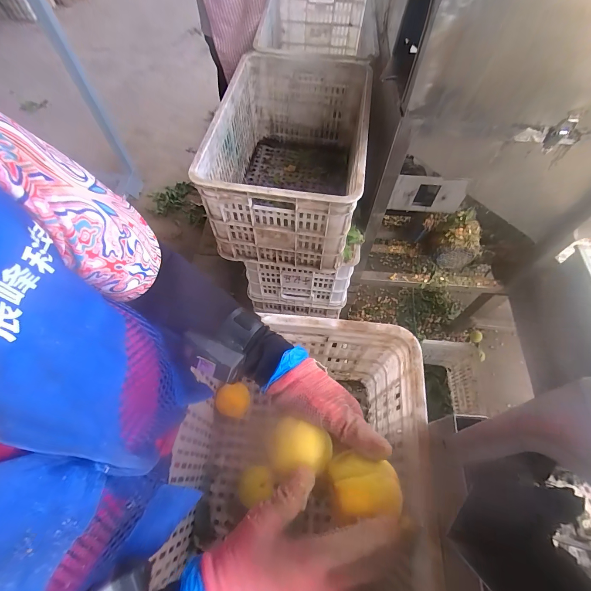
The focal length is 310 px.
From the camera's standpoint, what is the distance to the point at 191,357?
12.07 inches

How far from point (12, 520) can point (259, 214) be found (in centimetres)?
61.4

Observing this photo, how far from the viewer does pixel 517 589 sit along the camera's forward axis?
0.296 meters

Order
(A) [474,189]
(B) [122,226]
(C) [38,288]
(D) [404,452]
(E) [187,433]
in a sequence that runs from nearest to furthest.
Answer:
(C) [38,288], (B) [122,226], (D) [404,452], (E) [187,433], (A) [474,189]

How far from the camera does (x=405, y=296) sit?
1628mm

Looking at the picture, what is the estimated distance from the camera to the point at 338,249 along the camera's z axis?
0.762 m

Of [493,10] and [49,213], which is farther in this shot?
[493,10]

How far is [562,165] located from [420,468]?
0.831 meters

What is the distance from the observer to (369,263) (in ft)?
5.844

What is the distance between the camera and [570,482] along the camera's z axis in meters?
0.298

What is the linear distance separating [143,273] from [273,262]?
1.806 ft

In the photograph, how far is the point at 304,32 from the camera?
1254mm

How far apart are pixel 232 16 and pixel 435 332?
1.518 meters

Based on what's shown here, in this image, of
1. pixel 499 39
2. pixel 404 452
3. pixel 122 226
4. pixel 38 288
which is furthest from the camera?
pixel 499 39

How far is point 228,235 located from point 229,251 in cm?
7.3

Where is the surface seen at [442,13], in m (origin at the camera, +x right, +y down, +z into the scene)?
(0.235, -0.451, 0.503)

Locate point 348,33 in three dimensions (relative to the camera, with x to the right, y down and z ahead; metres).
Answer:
(0.216, -1.058, 1.272)

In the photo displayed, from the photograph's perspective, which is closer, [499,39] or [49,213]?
[49,213]

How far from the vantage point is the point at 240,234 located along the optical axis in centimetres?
77.6

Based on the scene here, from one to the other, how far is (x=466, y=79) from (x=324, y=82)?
47.2 centimetres

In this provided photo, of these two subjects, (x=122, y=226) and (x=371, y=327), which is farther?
(x=371, y=327)

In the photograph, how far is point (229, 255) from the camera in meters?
0.860

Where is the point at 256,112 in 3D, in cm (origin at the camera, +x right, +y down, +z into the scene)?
(-12.7, -59.0, 101.5)
